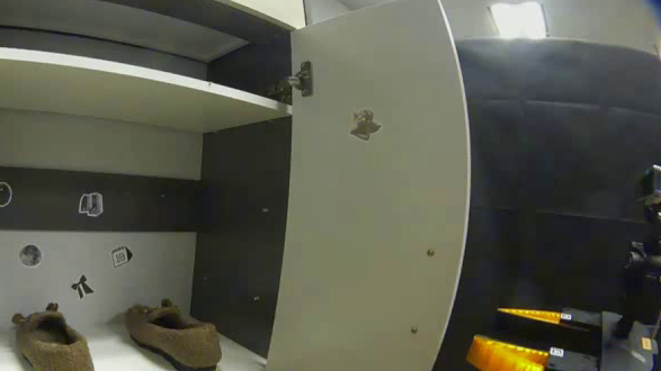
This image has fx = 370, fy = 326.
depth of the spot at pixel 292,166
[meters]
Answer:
0.543 meters
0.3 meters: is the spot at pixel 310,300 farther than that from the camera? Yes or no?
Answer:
Yes
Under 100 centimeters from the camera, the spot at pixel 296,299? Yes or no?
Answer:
Yes
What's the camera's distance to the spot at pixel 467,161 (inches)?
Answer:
15.2 inches
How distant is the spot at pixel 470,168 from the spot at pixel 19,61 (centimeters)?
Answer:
51.6 centimeters
